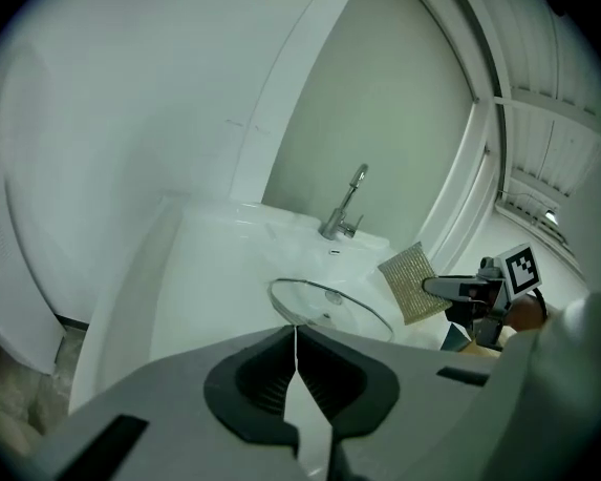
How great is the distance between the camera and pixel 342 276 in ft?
1.963

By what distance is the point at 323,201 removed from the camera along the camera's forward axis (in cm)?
72.5

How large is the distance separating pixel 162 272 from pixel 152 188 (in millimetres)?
282

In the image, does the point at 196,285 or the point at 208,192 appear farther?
the point at 208,192

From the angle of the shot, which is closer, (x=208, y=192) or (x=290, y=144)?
(x=208, y=192)

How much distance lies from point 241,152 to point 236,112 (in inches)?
4.02

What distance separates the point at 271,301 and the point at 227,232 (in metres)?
0.214

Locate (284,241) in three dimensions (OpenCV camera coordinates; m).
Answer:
(-0.043, 0.001, 0.430)

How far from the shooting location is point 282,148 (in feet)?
1.769

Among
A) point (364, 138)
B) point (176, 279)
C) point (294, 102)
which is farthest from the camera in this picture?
point (364, 138)

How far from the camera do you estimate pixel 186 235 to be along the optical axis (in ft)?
0.920

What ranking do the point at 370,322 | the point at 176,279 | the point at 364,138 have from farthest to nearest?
1. the point at 364,138
2. the point at 370,322
3. the point at 176,279

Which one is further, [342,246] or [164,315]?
[342,246]

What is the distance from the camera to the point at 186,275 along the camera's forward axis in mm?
200

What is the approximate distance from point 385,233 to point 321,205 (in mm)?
638

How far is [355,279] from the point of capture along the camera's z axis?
644mm

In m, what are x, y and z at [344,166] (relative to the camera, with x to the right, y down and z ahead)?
(0.201, -0.338, 0.682)

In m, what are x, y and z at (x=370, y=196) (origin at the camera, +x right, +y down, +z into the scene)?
(0.393, -0.246, 0.843)

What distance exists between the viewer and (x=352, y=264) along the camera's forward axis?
61.2 cm

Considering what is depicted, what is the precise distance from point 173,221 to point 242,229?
0.547 feet

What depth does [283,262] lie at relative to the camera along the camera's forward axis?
1.443 ft

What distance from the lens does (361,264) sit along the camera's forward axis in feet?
2.106

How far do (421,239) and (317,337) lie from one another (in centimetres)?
177.6
